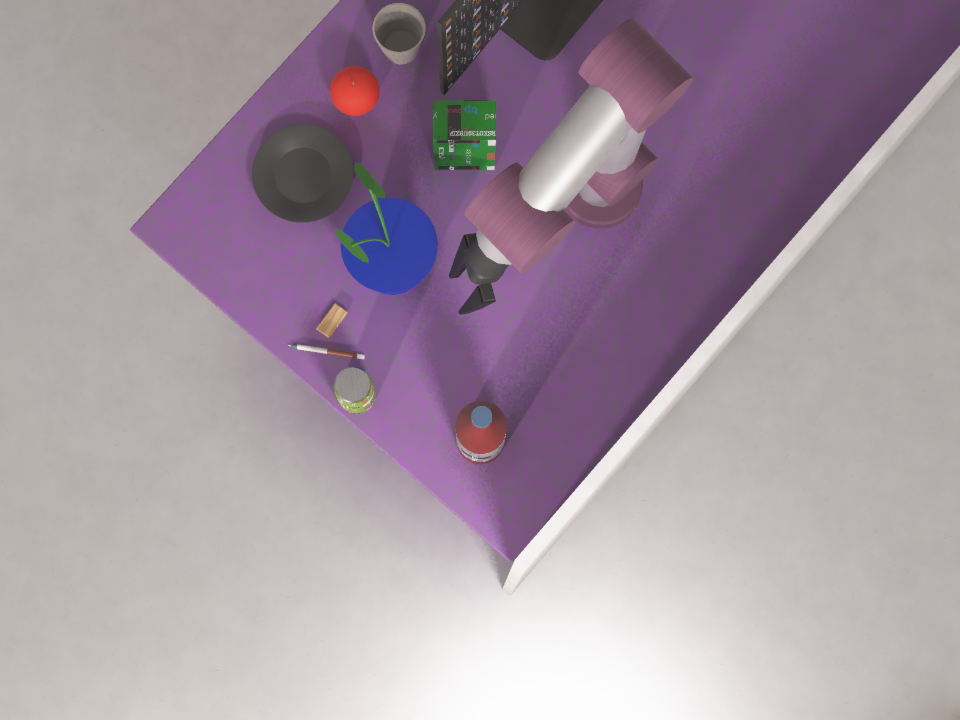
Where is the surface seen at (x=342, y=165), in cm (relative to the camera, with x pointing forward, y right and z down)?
(317.7, -22.1, -31.2)

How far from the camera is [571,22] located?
3219 mm

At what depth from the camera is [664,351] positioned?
314.6 cm

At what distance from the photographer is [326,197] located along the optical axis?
3174mm

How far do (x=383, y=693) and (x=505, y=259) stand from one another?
53.22 inches

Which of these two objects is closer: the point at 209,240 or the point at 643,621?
the point at 209,240

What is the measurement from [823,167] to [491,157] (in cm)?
54.3

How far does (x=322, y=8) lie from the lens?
402.5cm

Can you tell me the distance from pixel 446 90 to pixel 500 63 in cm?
16.2

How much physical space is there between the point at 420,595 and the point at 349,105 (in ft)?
3.654

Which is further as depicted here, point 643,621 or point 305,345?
point 643,621

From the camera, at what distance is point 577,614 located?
3840 mm

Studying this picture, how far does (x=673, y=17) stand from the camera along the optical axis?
10.603 feet

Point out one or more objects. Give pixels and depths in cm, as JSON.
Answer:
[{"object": "cup", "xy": [399, 32], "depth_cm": 322.1}, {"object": "jar", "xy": [354, 389], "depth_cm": 301.6}]

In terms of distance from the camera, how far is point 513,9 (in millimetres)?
3106

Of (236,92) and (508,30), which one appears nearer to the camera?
(508,30)

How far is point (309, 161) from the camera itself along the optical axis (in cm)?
318.7

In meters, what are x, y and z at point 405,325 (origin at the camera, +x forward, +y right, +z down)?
(3.150, -0.119, -0.055)
